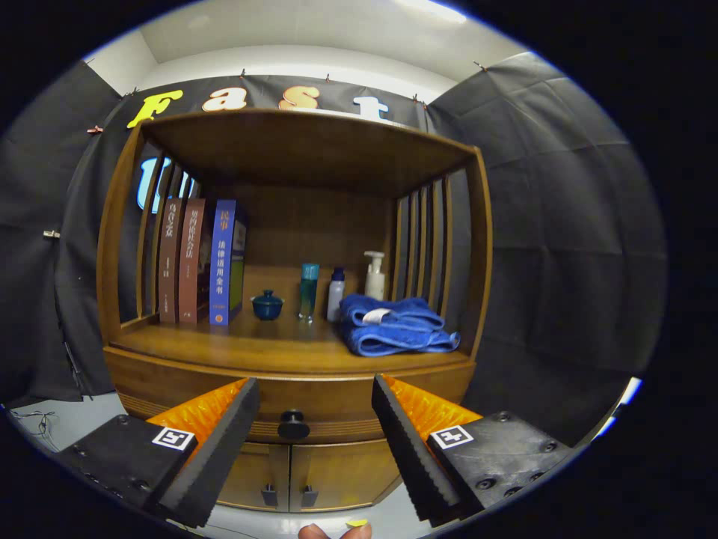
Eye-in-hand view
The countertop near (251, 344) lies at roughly thirty-three centimetres from the camera.
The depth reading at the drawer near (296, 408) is twenty-five centimetres.
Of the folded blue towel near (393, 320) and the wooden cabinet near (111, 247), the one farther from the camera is the folded blue towel.
